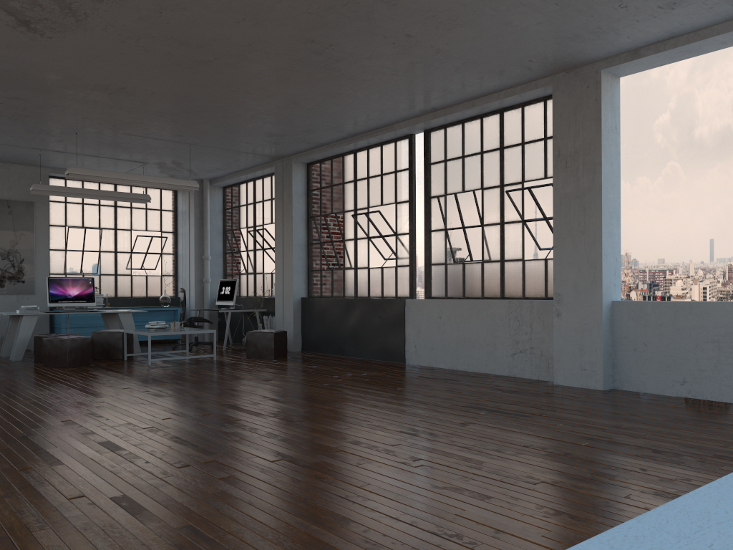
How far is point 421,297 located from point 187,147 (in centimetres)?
3331

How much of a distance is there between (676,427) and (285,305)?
7.17 meters

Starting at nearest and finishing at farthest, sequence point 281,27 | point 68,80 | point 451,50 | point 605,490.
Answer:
point 605,490
point 281,27
point 451,50
point 68,80

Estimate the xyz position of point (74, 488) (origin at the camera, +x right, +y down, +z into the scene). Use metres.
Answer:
(-1.47, 0.99, 3.20)

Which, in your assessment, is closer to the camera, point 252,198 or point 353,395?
point 353,395

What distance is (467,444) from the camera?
409cm

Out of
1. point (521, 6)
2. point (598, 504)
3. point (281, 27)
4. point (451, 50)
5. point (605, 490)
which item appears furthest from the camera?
point (451, 50)

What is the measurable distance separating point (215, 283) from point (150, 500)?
33.6ft

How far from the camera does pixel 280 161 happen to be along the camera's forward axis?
426 inches

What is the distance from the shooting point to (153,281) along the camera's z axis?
1300 centimetres

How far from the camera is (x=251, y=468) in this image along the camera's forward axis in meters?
3.55

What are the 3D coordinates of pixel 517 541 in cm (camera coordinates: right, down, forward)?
(60, 98, 250)

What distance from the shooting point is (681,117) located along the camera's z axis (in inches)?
1278

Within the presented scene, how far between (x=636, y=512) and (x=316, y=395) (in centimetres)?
364

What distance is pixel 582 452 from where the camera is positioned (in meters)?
3.88

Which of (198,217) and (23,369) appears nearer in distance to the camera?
(23,369)

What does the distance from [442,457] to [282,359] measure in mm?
5890

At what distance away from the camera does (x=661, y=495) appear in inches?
120

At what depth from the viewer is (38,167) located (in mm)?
11348

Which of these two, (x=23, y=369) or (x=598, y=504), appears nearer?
(x=598, y=504)

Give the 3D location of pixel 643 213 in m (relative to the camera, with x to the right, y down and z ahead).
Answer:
(14.86, -4.26, 33.99)

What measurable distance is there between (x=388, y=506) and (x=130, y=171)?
1046 cm

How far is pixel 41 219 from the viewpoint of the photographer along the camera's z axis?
11.4 metres
